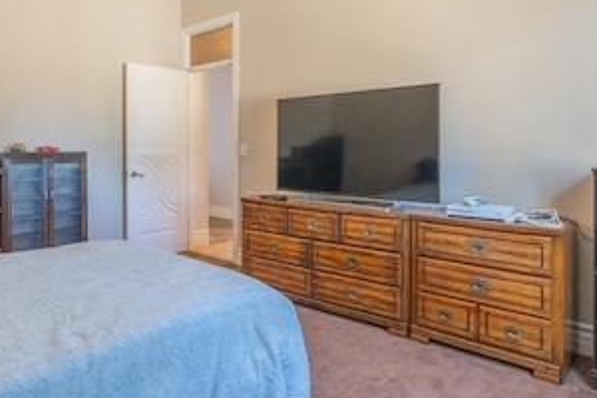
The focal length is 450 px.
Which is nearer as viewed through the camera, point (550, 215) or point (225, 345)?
point (225, 345)

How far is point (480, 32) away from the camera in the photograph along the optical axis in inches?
116

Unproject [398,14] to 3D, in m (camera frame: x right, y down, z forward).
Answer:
(0.70, -1.36, 3.27)

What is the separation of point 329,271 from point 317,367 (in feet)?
2.67

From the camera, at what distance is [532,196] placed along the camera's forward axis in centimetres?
291

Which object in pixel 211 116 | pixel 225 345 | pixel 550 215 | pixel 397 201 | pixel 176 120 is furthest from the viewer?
pixel 211 116

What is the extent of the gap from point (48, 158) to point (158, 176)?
1.24 m

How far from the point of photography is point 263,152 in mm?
4206

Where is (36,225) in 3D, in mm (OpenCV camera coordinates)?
(-2286, 220, 3679)

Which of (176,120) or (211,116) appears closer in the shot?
(176,120)

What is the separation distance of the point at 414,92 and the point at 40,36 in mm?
3204

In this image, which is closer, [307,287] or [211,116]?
[307,287]

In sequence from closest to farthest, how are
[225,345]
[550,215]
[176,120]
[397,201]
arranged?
1. [225,345]
2. [550,215]
3. [397,201]
4. [176,120]

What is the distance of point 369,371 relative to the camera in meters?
2.51

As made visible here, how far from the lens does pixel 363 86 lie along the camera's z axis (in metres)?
3.49

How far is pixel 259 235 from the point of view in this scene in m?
3.56

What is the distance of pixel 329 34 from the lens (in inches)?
143

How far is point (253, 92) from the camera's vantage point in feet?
13.8

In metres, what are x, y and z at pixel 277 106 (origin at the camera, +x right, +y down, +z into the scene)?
(-0.21, -0.80, 3.74)

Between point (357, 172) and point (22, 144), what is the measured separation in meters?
2.84

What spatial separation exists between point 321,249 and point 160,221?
223cm

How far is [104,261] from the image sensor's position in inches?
79.3

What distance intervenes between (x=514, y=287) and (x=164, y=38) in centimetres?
398
